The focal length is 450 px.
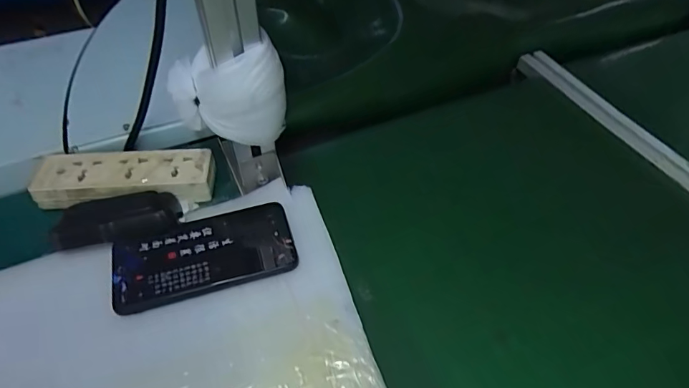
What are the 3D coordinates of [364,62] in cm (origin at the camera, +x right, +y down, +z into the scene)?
(2.7, -17.2, 59.4)

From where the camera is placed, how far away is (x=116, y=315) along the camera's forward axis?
0.38 metres

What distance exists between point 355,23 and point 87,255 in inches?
18.21

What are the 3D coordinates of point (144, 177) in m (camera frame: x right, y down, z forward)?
(-0.201, -0.017, 0.456)

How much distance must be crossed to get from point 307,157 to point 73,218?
26.3 centimetres

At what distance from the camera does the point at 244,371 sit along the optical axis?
354 millimetres

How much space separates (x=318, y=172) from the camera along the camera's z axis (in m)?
0.59

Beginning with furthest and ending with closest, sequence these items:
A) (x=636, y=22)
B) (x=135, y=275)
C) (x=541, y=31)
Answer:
(x=636, y=22), (x=541, y=31), (x=135, y=275)

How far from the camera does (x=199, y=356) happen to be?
362 mm

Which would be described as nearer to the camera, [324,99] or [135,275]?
[135,275]

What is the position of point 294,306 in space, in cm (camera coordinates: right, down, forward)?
(-4.3, 9.5, 38.4)

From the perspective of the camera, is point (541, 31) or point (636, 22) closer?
point (541, 31)

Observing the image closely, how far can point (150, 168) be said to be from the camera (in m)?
0.46

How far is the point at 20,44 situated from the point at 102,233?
38.9 cm

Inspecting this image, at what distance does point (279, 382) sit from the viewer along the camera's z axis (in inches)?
13.57

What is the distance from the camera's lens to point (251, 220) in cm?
42.9

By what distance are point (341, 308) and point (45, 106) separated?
1.589 ft

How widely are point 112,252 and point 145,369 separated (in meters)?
0.11

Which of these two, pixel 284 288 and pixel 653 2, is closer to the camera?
pixel 284 288

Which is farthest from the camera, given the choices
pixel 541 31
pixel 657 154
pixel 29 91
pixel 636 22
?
pixel 636 22

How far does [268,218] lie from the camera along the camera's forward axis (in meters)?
0.43

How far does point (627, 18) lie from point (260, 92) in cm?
70.8

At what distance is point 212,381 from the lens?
0.35 meters
